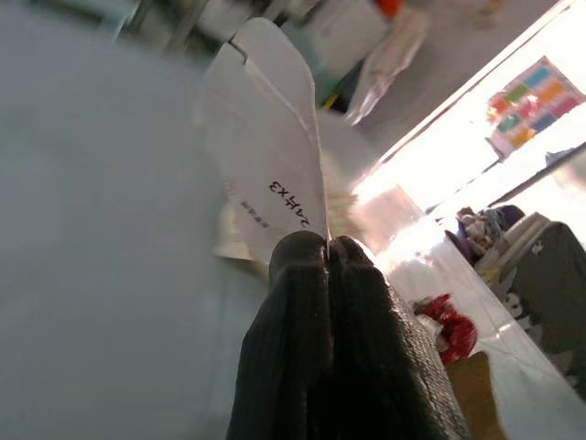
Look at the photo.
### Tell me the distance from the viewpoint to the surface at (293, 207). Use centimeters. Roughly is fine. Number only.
14

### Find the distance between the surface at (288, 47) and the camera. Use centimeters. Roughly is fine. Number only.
13

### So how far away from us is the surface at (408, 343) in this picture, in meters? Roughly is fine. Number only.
0.06

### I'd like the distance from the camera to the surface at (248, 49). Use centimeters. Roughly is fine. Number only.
13

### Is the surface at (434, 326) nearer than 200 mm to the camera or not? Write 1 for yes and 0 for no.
0

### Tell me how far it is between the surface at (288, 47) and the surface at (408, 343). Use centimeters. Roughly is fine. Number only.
11

